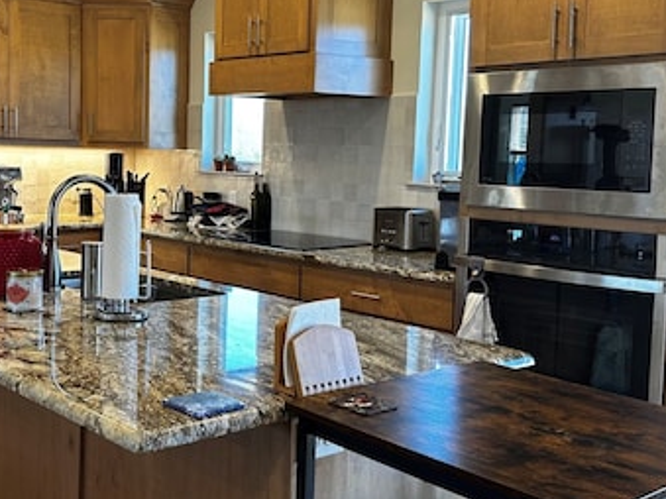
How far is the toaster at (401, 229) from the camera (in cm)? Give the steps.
Endpoints: (372, 229), (438, 229)
Physical span ≈ 28.5 cm
Span in the image = 438 - 372 = 66 px
Focal length ≈ 880 px
Depth = focal length × physical span / span in the image = 880 × 28.5 / 66 = 380.0 cm
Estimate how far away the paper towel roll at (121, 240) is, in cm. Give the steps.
Endpoints: (123, 193), (119, 301)
Physical span ≈ 27.1 cm
Span in the image = √((123 - 119)² + (301 - 193)²) = 108 px
Depth = focal length × physical span / span in the image = 880 × 27.1 / 108 = 220.8 cm
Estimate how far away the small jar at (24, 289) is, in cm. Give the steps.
Endpoints: (24, 270), (24, 312)
Physical span ≈ 10.9 cm
Span in the image = 312 - 270 = 42 px
Depth = focal length × physical span / span in the image = 880 × 10.9 / 42 = 228.4 cm
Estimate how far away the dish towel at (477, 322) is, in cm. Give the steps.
Endpoints: (477, 291), (477, 343)
Physical span ≈ 16.8 cm
Span in the image = 343 - 291 = 52 px
Depth = focal length × physical span / span in the image = 880 × 16.8 / 52 = 284.3 cm
